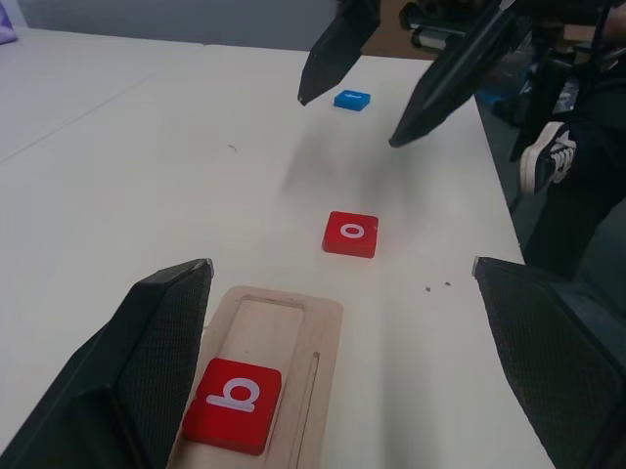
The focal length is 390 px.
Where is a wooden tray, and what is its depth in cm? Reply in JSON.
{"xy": [286, 332], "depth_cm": 17.8}
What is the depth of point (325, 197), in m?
0.270
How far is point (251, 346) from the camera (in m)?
0.171
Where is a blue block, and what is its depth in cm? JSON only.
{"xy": [350, 100], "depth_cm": 39.9}
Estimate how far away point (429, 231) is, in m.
0.243
